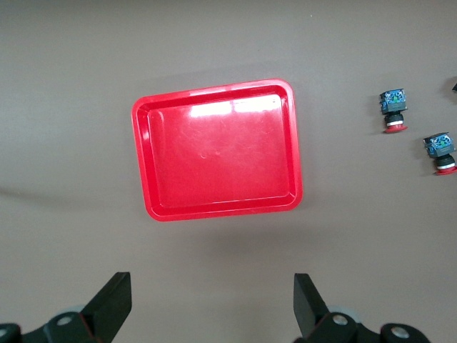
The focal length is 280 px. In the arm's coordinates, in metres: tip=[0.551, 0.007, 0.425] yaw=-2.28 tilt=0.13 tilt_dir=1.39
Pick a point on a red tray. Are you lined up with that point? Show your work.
Red tray: at (218, 151)
Going straight down, the gripper lands at: (248, 172)
Offset right in the picture: about -0.064 m
Offset up in the picture: about 0.047 m
Picture right, in the arm's axes = (cos(yaw), sin(yaw)) = (cos(-2.28), sin(-2.28)) = (-0.651, -0.759)
Picture up, in the arm's axes = (-sin(yaw), cos(yaw)) = (0.759, -0.651)
Move = offset right * picture right + offset up * picture up = -0.064 * (-0.651, -0.759) + 0.047 * (0.759, -0.651) = (0.077, 0.018) m
Goal = tip + move = (0.551, 0.007) + (0.077, 0.018) = (0.628, 0.025) m
Distance to move = sqrt(0.077^2 + 0.018^2) = 0.079 m
Lined up (within 0.02 m)? 0.079 >= 0.02, so no
